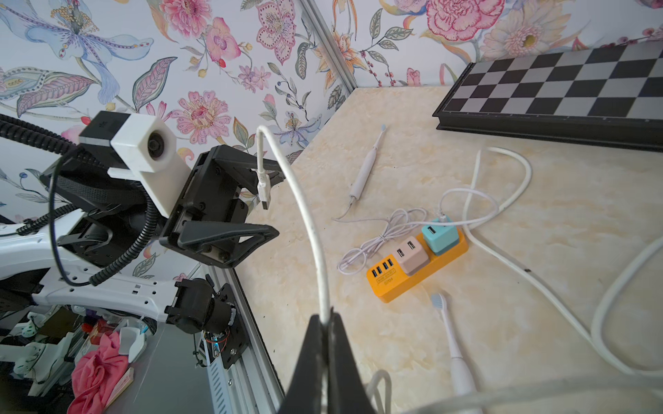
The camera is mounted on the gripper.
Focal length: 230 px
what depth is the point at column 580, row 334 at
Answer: about 9.8 in
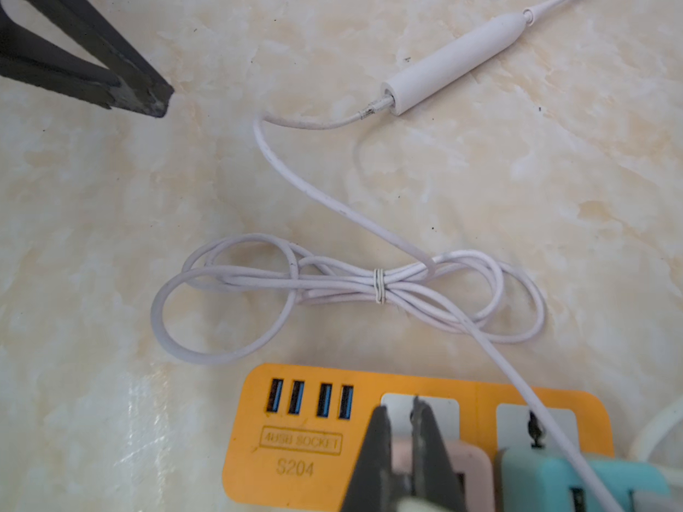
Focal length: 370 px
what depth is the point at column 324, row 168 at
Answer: about 9.8 in
